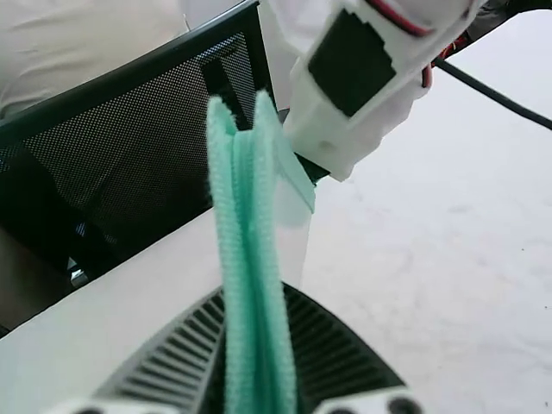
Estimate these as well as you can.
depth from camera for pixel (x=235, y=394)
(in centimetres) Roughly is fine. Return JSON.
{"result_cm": 9}
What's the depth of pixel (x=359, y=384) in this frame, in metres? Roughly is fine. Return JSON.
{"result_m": 0.08}
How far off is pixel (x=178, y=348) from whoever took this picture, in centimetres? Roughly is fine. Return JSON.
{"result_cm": 9}
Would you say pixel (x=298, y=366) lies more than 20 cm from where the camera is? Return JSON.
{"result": false}
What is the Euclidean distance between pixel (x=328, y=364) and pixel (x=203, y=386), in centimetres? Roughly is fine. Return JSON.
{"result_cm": 3}
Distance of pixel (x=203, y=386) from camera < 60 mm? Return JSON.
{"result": false}
